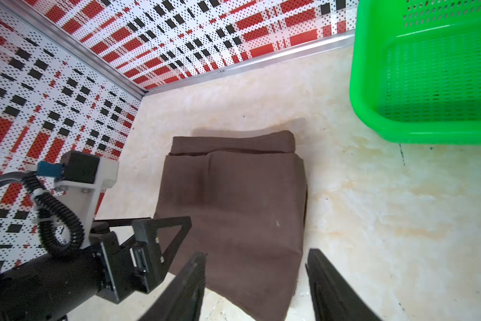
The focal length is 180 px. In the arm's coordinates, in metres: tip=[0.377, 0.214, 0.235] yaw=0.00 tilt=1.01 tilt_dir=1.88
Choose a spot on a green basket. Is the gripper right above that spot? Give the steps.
Green basket: at (432, 86)
Spot straight below the gripper: (318, 266)
Error right in the picture ≈ 0.210 m
Error up in the picture ≈ 0.237 m
Picture right, in the arm's axes = (cos(yaw), sin(yaw)) = (cos(0.00), sin(0.00)) = (1.000, 0.000)
Picture up, in the arm's axes = (-sin(yaw), cos(yaw)) = (0.000, 1.000)
Move = error right × picture right + error up × picture up = 0.210 × (1.000, 0.000) + 0.237 × (0.000, 1.000) = (0.210, 0.237) m
New position = tip + move = (0.377, 0.214) + (0.210, 0.237) = (0.587, 0.451) m
Distance to move = √(0.210² + 0.237²) = 0.317 m
Lined up (within 0.02 m)? 0.317 ≥ 0.02, so no
